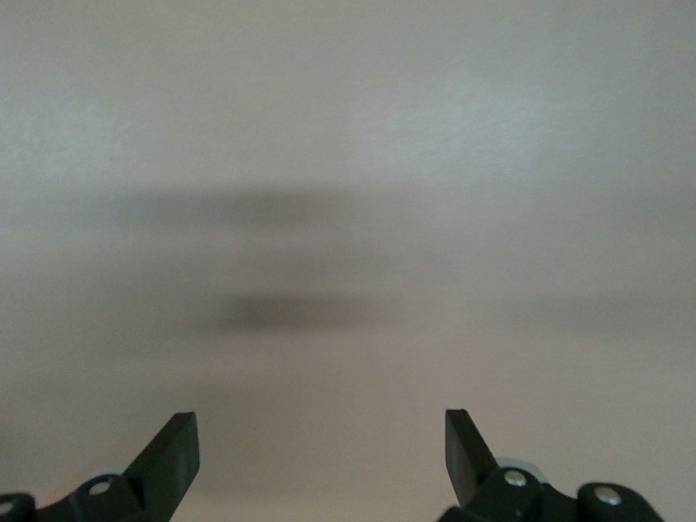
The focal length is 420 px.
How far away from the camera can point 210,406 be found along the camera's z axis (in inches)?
15.76

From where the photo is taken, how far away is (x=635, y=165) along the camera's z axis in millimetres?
328

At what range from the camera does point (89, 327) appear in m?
0.388

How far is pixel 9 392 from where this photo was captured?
0.409 meters

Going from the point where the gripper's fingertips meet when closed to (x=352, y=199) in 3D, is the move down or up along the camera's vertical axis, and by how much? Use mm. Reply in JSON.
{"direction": "up", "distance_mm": 112}

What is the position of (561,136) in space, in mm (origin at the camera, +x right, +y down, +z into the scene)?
(165, -99, 326)

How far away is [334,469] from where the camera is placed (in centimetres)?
40.9

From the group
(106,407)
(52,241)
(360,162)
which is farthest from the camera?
(106,407)

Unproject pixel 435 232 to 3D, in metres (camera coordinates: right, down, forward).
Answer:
(0.070, -0.025, 0.350)

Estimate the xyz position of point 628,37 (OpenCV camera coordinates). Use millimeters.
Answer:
(204, -166, 307)

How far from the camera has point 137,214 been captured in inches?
14.18

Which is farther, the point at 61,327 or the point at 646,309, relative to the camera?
the point at 61,327

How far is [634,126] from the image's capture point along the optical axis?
321 mm

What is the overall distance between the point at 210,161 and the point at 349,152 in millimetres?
115

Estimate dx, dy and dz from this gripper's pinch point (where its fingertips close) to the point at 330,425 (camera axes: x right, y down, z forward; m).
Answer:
(-0.009, 0.095, 0.234)

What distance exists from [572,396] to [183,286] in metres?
0.363

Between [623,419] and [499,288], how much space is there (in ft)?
0.566

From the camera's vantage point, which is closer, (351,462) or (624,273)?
(624,273)

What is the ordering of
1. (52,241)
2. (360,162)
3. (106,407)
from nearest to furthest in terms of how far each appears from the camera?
(360,162)
(52,241)
(106,407)

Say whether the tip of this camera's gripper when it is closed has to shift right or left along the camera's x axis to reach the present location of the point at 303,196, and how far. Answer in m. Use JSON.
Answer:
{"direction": "left", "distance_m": 0.028}

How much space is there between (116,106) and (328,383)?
11.71 inches

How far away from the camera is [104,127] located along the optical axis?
1.131 feet

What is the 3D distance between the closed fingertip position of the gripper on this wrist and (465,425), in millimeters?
57

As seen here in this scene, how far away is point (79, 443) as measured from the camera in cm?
41.9

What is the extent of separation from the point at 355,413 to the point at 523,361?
16.0cm

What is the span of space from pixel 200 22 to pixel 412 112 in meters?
0.178
